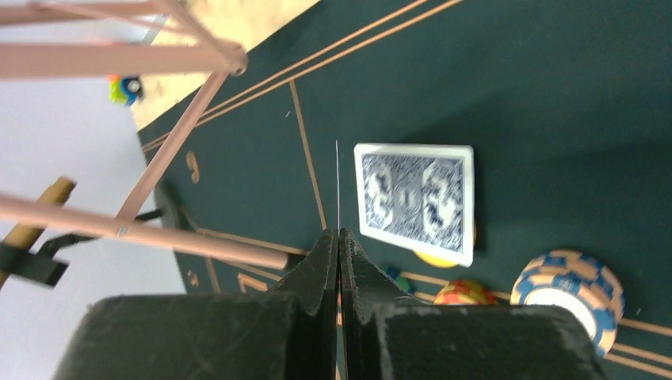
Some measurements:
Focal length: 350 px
Q1. So how far is the orange chip at pixel column 467, row 294 from the yellow chip at pixel column 438, row 261? Give it in inches.
A1. 1.1 inches.

Q2. Roughly how far is the surface at column 529, row 93 from the whitish-blue chip at pixel column 570, row 294 in the actual scene? Give it in inches.
A2. 3.4 inches.

Q3. Is the orange chip at pixel column 467, row 294 farther from the camera than the whitish-blue chip at pixel column 570, row 294, or is it the other way around?
A3. The orange chip.

Q4. How much extra distance from the camera does the surface at column 120, row 286 have compared with the yellow chip at pixel column 438, row 261? Give it in inches.
A4. 19.8 inches.

